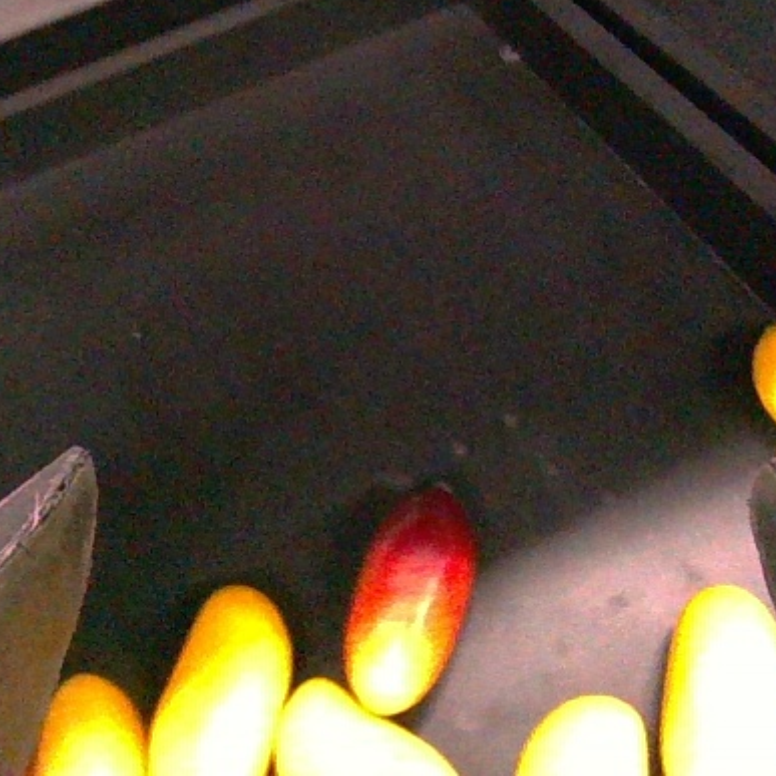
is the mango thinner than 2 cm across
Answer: no
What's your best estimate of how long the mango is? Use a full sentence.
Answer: Measured end to end, the mango is approximately 12.3 cm.
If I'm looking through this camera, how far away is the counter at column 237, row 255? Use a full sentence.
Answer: The counter appears at a camera distance of 64.0 cm.
